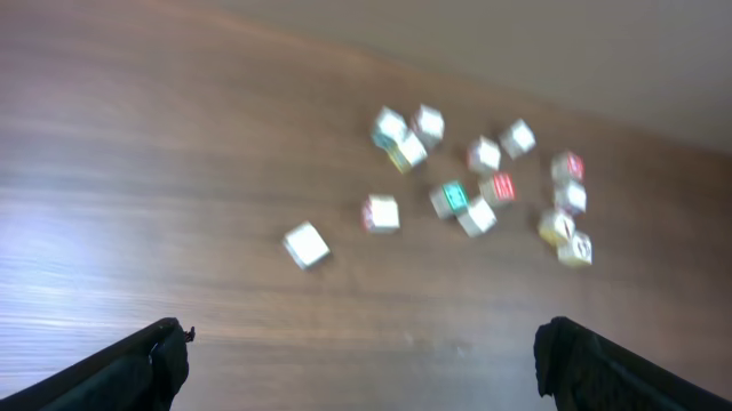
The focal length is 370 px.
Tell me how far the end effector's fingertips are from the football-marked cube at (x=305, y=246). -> 287 mm.
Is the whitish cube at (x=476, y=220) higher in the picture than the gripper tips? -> Yes.
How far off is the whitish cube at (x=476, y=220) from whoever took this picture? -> About 455 mm from the camera.
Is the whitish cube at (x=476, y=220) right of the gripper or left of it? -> Right!
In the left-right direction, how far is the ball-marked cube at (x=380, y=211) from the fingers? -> Best guess: 14 mm to the right.
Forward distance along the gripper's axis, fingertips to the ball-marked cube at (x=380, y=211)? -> 299 mm forward.
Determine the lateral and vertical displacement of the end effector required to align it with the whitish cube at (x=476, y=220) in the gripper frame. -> To line the gripper up with the whitish cube at (x=476, y=220) in its own frame, it should move 133 mm to the right and 144 mm down.
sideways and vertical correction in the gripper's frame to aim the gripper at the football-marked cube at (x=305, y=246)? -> Go 62 mm to the left and 129 mm down.
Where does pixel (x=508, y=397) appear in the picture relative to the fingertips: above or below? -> In the picture, pixel (x=508, y=397) is below the fingertips.
